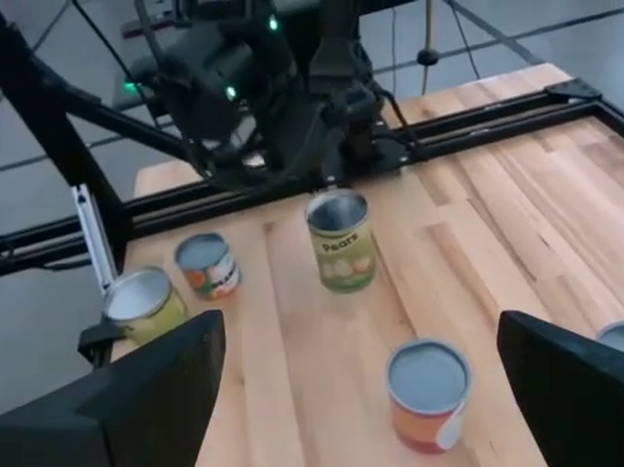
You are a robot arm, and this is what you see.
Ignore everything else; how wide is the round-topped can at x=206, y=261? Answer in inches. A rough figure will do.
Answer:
2 inches
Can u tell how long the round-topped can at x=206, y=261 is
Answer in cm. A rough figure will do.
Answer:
8 centimetres
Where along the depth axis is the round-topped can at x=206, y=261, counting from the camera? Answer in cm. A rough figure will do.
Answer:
51 centimetres
